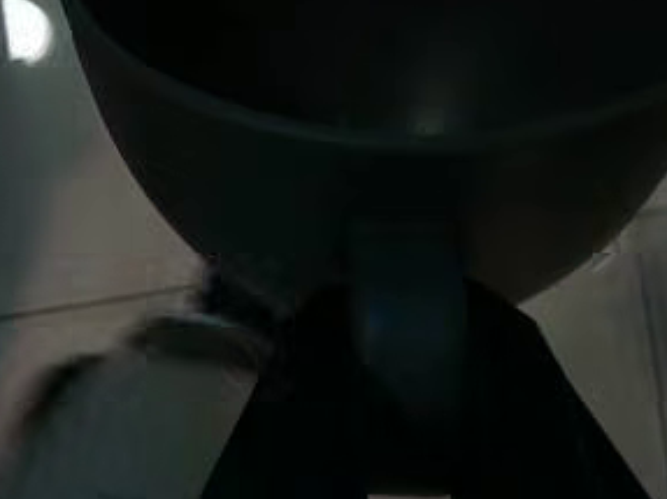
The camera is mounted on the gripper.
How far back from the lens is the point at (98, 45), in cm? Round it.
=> 11 centimetres
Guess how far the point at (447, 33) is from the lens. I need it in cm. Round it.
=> 18 centimetres
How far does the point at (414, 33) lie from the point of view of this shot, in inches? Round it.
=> 7 inches
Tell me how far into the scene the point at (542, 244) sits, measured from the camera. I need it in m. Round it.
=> 0.11 metres
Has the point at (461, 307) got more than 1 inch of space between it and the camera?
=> yep
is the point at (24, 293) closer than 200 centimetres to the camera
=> yep
